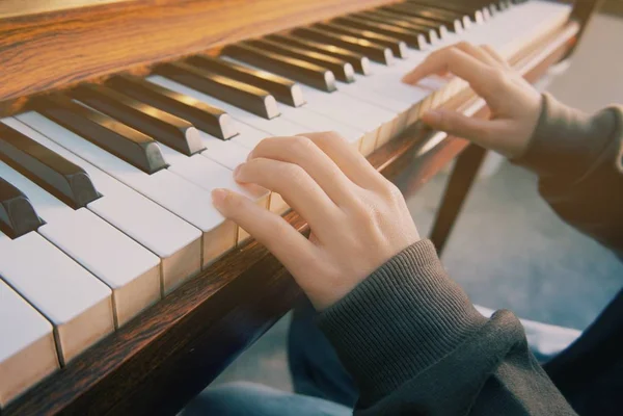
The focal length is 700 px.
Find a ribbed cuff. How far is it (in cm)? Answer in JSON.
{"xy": [400, 321], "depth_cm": 36.1}
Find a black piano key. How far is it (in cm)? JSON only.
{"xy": [103, 132], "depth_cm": 40.3}
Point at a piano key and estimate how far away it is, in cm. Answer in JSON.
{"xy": [151, 186], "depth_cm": 37.0}
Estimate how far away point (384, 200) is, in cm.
39.4
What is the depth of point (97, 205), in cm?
35.0
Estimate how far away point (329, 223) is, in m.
0.367
